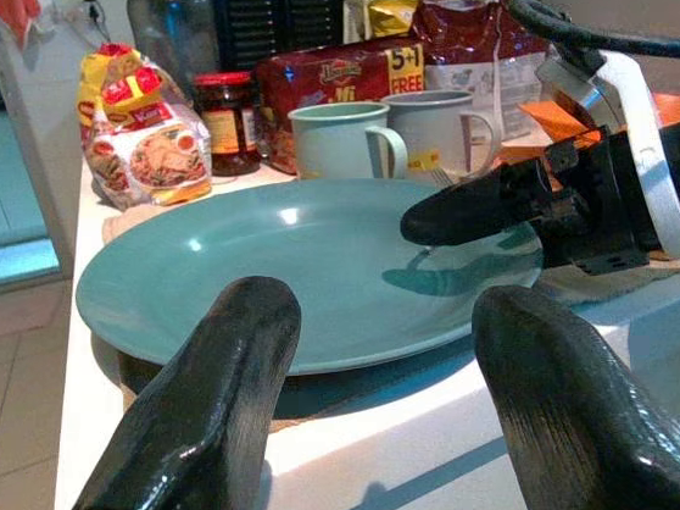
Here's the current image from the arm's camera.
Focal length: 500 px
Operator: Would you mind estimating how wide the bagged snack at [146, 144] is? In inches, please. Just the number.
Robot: 4.2
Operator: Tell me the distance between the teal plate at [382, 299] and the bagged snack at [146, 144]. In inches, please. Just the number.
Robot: 11.7
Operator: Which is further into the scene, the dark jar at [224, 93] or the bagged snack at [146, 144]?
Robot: dark jar
